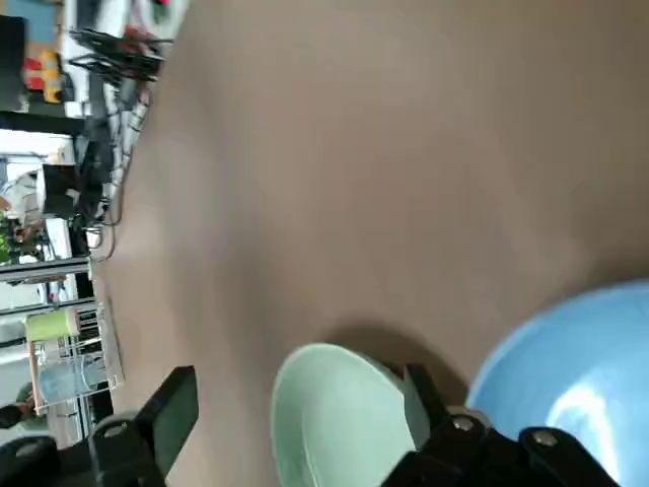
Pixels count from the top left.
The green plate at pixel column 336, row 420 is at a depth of 32 cm.
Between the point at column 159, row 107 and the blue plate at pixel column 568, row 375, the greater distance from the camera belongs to the point at column 159, row 107.
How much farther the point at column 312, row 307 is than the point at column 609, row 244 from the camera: 17 cm.
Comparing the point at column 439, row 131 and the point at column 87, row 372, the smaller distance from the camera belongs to the point at column 439, row 131.
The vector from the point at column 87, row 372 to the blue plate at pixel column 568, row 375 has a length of 105 cm.
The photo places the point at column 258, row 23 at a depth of 38 cm.
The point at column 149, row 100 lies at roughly 65 cm from the camera.
